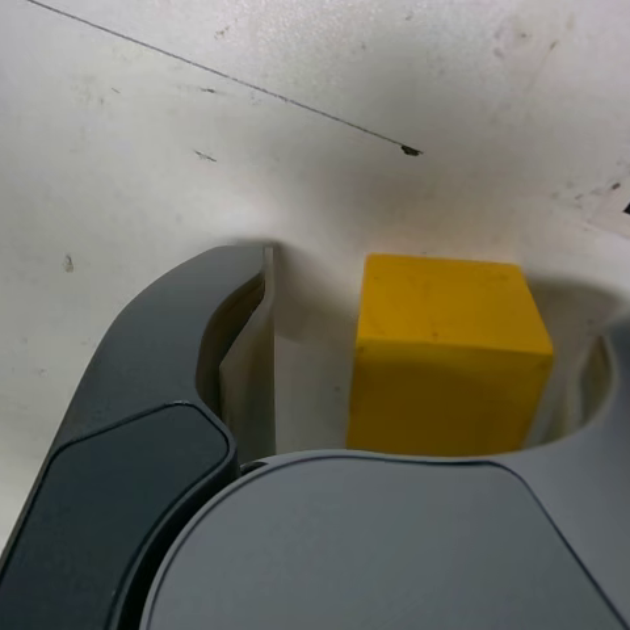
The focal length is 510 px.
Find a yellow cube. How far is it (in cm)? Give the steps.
Pixel: (452, 347)
Edges: (356, 350), (551, 368)
Span in pixels = √((551 - 356)² + (368 - 350)²) = 196 px
Actual span ≈ 3.7 cm
Depth = focal length · actual span / span in pixels = 510 · 3.7 / 196 = 9.6 cm
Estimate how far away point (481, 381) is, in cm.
10.2
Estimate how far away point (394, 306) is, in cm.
11.2
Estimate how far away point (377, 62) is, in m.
0.113
